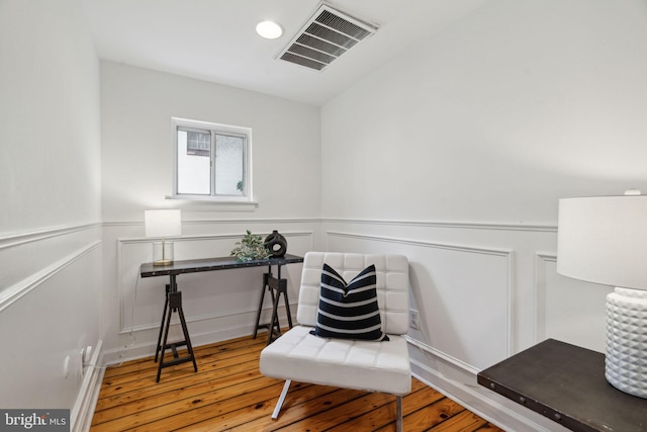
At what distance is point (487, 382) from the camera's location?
1.08 meters

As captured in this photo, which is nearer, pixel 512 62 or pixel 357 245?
pixel 512 62

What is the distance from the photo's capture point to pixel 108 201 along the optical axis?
7.94ft

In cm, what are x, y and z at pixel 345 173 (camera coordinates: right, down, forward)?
(22, -43, 303)

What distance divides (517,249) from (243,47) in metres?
2.29

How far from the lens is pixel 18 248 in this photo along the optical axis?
846 millimetres

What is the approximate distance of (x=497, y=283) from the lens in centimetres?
171

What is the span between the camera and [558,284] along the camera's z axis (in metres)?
1.46

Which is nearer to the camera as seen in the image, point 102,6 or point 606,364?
point 606,364

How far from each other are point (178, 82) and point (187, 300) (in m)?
1.98

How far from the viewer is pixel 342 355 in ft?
5.49

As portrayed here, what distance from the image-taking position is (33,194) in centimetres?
100

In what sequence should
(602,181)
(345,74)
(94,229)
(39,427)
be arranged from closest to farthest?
(39,427), (602,181), (94,229), (345,74)

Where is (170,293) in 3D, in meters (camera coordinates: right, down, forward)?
(-1.18, 0.60, 2.29)

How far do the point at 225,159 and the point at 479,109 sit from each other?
2.31 metres

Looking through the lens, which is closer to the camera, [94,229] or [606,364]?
[606,364]

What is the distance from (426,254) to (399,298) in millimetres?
372

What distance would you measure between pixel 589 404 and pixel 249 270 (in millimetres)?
2620

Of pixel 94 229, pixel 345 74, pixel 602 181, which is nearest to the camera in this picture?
pixel 602 181

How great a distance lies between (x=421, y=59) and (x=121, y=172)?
253 cm

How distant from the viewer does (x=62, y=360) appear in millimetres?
1274

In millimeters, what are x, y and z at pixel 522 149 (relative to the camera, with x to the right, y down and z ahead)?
(1075, -361, 1613)

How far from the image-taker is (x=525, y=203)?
5.24ft
